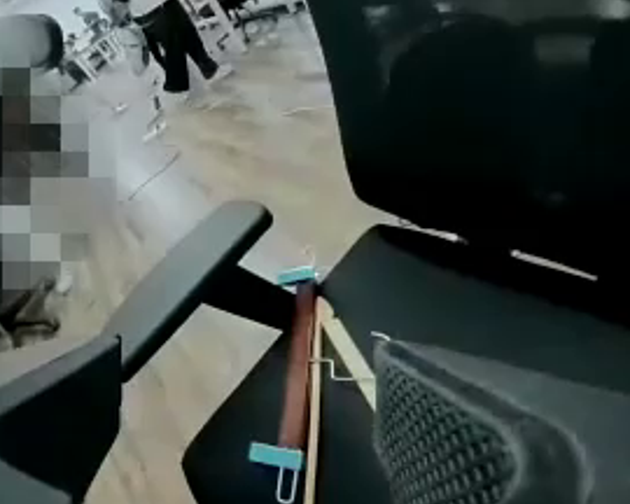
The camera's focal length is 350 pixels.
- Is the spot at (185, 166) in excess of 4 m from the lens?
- No
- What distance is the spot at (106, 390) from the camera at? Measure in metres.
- 0.08 m
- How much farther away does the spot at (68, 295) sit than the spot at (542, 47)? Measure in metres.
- 1.42 m
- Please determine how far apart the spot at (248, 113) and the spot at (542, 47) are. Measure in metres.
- 2.06 m
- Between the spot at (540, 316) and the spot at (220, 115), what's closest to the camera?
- The spot at (540, 316)
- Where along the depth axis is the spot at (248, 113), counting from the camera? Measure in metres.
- 2.06 m
